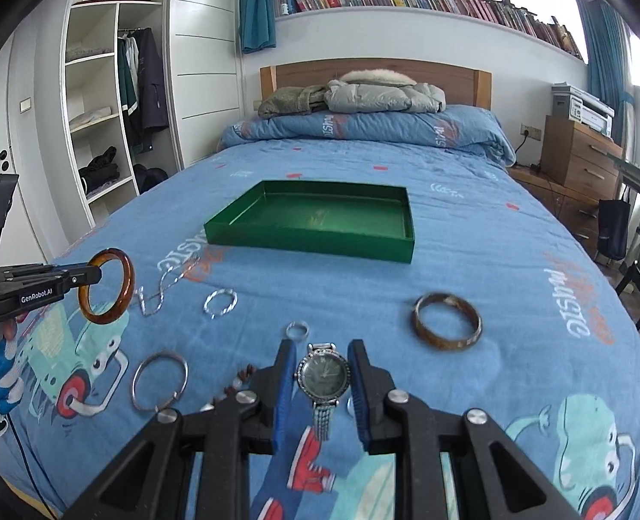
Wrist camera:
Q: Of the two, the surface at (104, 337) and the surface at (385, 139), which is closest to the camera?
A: The surface at (104, 337).
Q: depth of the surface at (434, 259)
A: Roughly 13.0 inches.
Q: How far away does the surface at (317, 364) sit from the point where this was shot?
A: Roughly 4.1 inches.
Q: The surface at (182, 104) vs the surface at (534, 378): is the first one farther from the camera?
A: Yes.
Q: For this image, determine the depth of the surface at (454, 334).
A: Roughly 8.8 inches.
